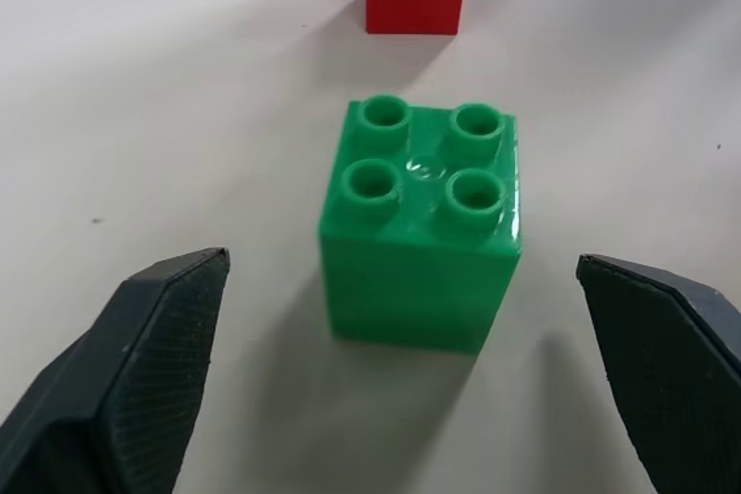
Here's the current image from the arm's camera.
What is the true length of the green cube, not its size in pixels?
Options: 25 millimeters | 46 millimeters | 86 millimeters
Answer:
46 millimeters
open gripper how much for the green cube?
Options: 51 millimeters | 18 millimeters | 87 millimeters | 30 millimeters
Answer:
30 millimeters
